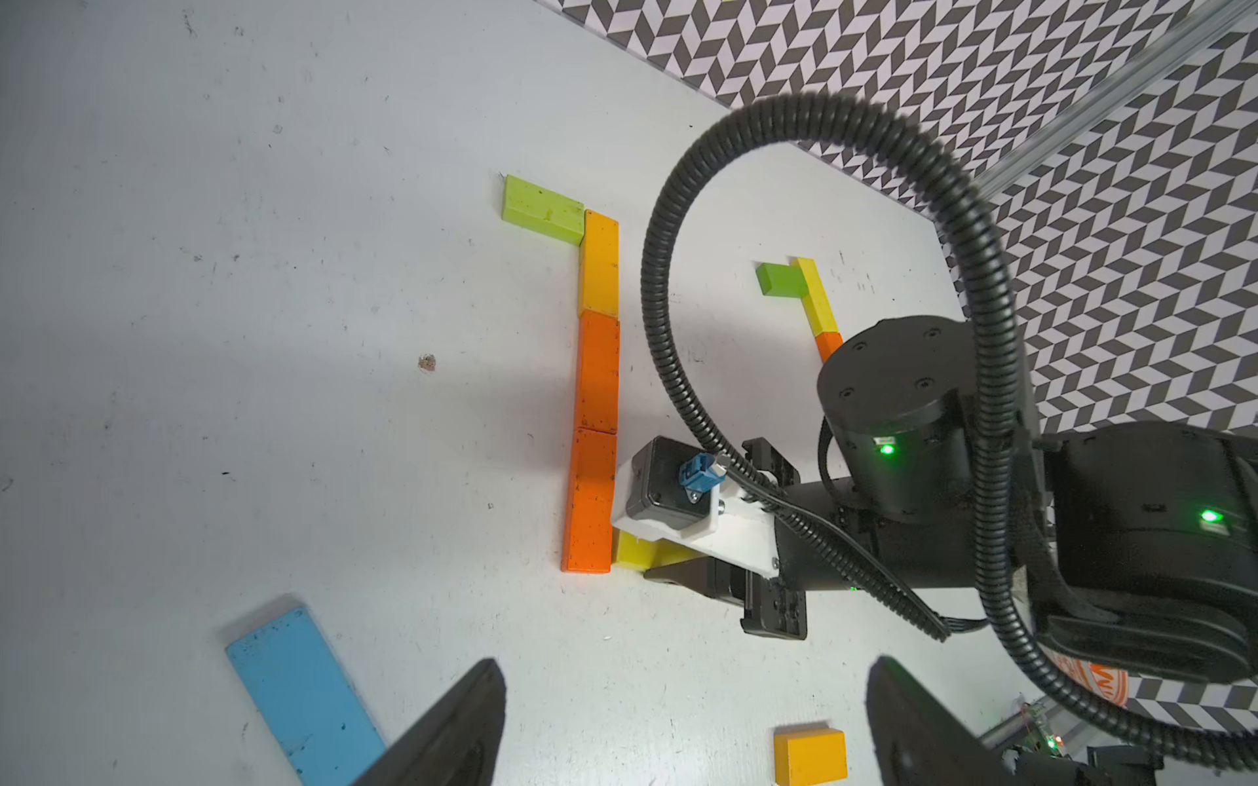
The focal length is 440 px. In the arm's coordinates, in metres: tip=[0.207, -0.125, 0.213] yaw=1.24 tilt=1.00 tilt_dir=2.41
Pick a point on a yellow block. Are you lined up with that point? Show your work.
Yellow block: pixel (600, 243)
Where the gripper would land, going straight down: (483, 641)
Offset right in the picture: about 0.045 m
Offset up in the picture: about 0.276 m
Picture right, in the arm's axes = (cos(yaw), sin(yaw)) = (cos(1.24), sin(1.24)) = (0.325, 0.946)
Picture up, in the arm's axes = (-sin(yaw), cos(yaw)) = (-0.946, 0.325)
Move = offset right * picture right + offset up * picture up = 0.045 * (0.325, 0.946) + 0.276 * (-0.946, 0.325) = (-0.246, 0.132) m
New position = tip + move = (0.207, -0.125) + (-0.246, 0.132) = (-0.039, 0.007) m
Distance to move = sqrt((-0.246)^2 + 0.132^2) = 0.279 m
Lined up (within 0.02 m)? 0.279 >= 0.02, so no
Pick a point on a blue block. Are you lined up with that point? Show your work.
Blue block: pixel (290, 673)
Where the gripper would land, going straight down: (483, 641)
Offset right in the picture: about -0.084 m
Offset up in the picture: about -0.011 m
Picture right, in the arm's axes = (cos(yaw), sin(yaw)) = (cos(1.24), sin(1.24)) = (0.325, 0.946)
Picture up, in the arm's axes = (-sin(yaw), cos(yaw)) = (-0.946, 0.325)
Move = offset right * picture right + offset up * picture up = -0.084 * (0.325, 0.946) + (-0.011) * (-0.946, 0.325) = (-0.017, -0.083) m
New position = tip + move = (0.207, -0.125) + (-0.017, -0.083) = (0.190, -0.208) m
Distance to move = sqrt((-0.017)^2 + (-0.083)^2) = 0.085 m
Lined up (within 0.02 m)? 0.085 >= 0.02, so no
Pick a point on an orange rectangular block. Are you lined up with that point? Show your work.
Orange rectangular block: pixel (591, 473)
Where the gripper would land, going straight down: (483, 641)
Offset right in the picture: about 0.052 m
Offset up in the picture: about 0.095 m
Picture right, in the arm's axes = (cos(yaw), sin(yaw)) = (cos(1.24), sin(1.24)) = (0.325, 0.946)
Picture up, in the arm's axes = (-sin(yaw), cos(yaw)) = (-0.946, 0.325)
Move = offset right * picture right + offset up * picture up = 0.052 * (0.325, 0.946) + 0.095 * (-0.946, 0.325) = (-0.073, 0.080) m
New position = tip + move = (0.207, -0.125) + (-0.073, 0.080) = (0.134, -0.045) m
Distance to move = sqrt((-0.073)^2 + 0.080^2) = 0.108 m
Lined up (within 0.02 m)? 0.108 >= 0.02, so no
